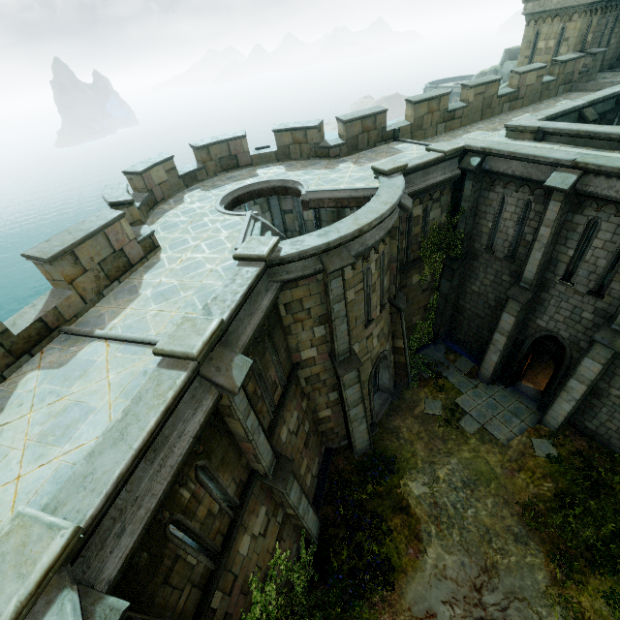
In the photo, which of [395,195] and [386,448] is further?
[386,448]

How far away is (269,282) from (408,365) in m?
9.87

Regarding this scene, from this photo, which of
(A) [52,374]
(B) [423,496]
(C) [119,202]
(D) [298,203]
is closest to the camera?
(A) [52,374]

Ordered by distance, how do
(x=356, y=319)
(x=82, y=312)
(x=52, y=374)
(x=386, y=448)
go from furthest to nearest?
(x=386, y=448) → (x=356, y=319) → (x=82, y=312) → (x=52, y=374)

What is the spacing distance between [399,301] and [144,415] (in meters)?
10.8

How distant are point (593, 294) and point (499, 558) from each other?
9.68m

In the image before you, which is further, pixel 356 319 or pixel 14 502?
pixel 356 319

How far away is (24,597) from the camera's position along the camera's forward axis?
2.96 m

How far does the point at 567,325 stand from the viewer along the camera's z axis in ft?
39.8

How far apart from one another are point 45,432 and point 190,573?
3.86 metres

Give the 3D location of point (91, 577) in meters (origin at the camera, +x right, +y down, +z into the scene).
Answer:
(-2.71, 3.32, 3.85)

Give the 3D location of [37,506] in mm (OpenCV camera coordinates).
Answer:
(-3514, 2528, 3994)

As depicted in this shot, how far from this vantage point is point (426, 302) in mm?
16734

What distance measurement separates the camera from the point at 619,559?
9.91 m

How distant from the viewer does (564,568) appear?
9.88 meters

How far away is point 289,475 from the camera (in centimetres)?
877

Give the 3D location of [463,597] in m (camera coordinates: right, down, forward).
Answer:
(4.98, 9.32, 10.06)

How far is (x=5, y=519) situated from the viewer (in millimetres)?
3920

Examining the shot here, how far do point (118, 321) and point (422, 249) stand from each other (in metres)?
12.4

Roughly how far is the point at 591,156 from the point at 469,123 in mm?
9011

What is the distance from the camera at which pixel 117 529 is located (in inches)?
165

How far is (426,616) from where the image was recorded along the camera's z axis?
9.84 m

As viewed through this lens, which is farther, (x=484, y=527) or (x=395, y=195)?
(x=484, y=527)
